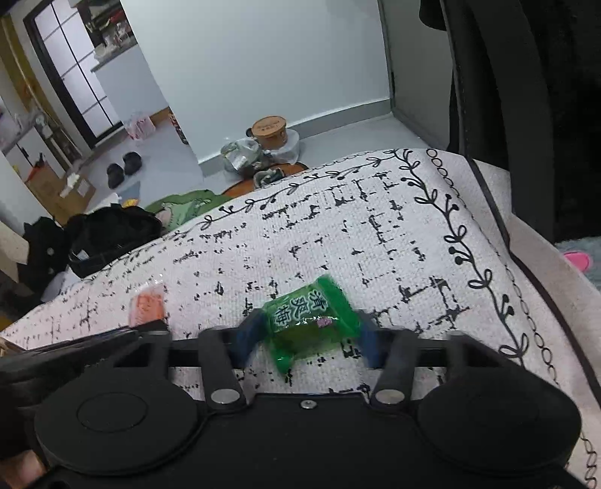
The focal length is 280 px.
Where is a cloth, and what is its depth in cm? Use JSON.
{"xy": [399, 226], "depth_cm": 18.3}
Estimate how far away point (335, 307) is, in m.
0.131
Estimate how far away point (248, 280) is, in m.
0.198
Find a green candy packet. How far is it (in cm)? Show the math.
Position in the image: (310, 319)
Endpoints: (268, 342), (347, 301)
Apparent size = √((347 - 268)² + (342 - 301)²) = 89 px
Actual size ≈ 4.4 cm
Depth = focal length × actual size / apparent size = 280 × 4.4 / 89 = 13.8 cm
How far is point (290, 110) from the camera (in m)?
1.094
